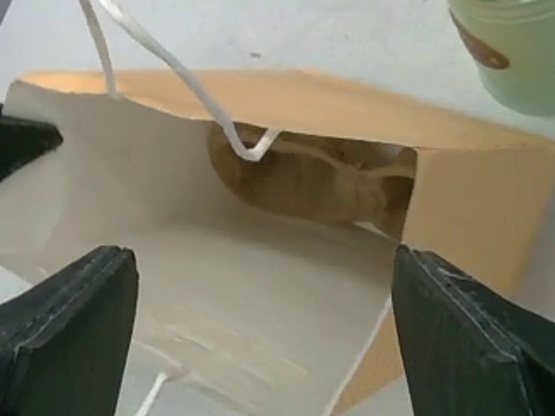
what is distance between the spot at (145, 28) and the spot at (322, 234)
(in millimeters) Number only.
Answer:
344
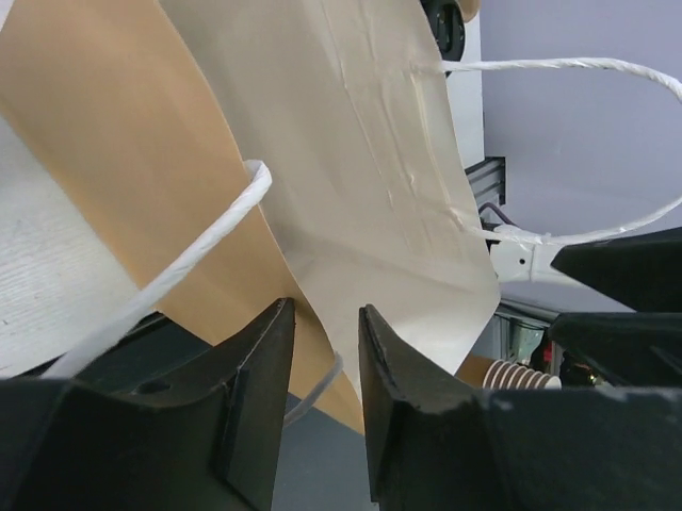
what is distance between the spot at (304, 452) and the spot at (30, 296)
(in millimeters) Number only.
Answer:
352
